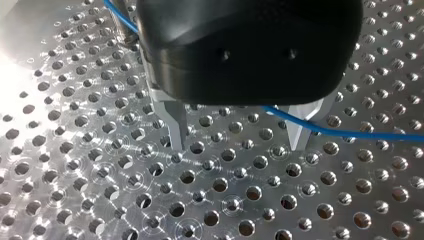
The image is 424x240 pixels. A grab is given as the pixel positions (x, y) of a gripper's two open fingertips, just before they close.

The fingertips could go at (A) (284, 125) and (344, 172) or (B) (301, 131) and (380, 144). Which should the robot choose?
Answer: A

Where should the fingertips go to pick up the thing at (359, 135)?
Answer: [[331, 119], [350, 157]]

